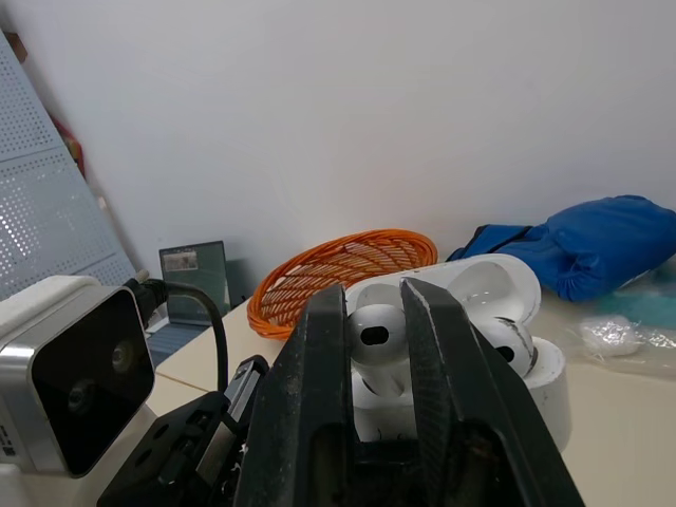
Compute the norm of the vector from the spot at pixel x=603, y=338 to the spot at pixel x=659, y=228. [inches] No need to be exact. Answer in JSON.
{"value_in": 6}
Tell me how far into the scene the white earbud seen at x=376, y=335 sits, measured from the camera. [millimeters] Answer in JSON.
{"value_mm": 91}
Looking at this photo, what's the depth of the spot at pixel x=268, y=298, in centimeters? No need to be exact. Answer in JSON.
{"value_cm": 66}
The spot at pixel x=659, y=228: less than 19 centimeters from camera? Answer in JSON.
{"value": false}
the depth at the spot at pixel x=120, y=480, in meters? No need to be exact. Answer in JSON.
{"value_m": 0.13}
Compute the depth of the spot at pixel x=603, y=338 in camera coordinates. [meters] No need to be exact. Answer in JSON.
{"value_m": 0.41}
